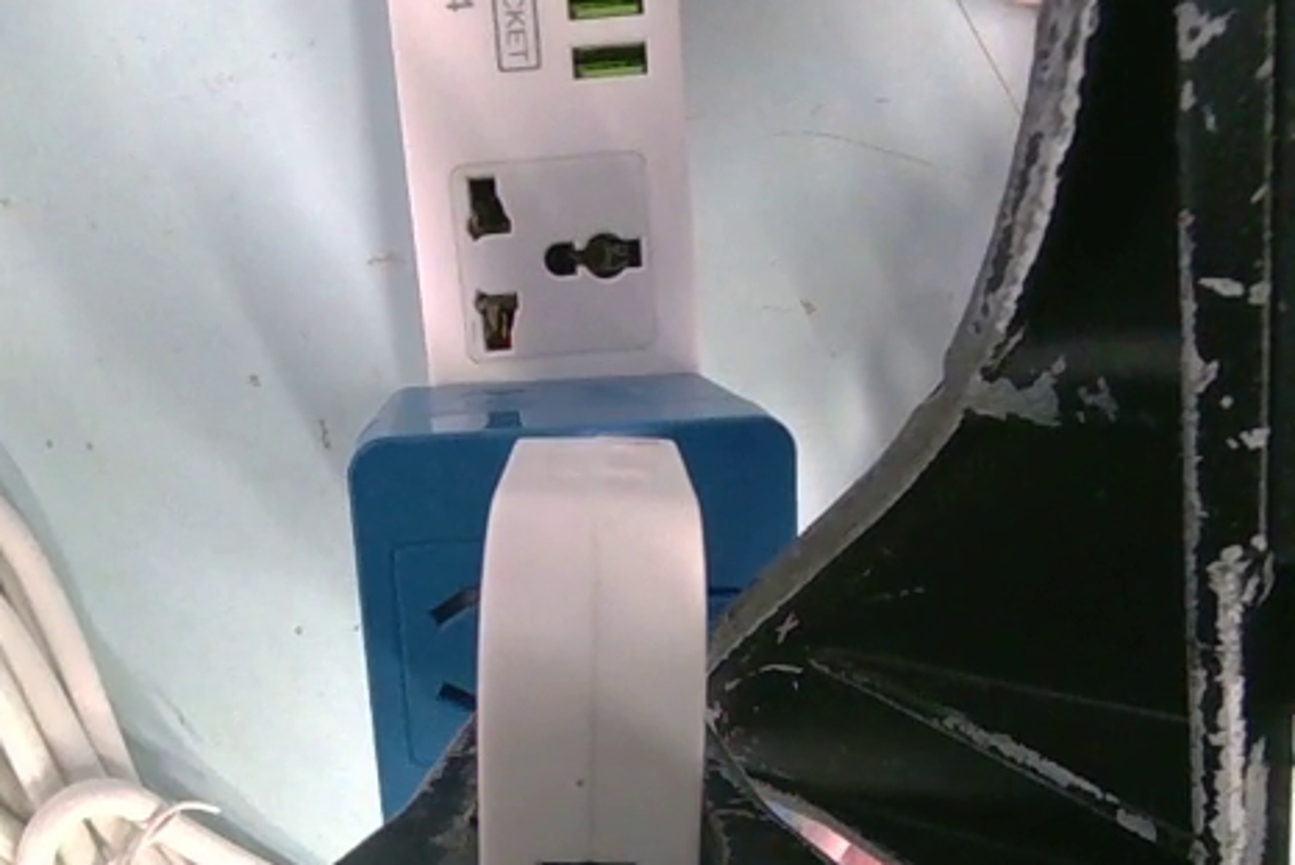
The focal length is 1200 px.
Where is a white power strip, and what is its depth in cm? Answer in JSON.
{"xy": [532, 4], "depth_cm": 19.9}
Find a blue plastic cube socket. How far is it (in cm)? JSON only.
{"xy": [426, 465], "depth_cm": 15.3}
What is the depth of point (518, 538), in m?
0.090
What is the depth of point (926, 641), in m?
0.126
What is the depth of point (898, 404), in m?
0.247
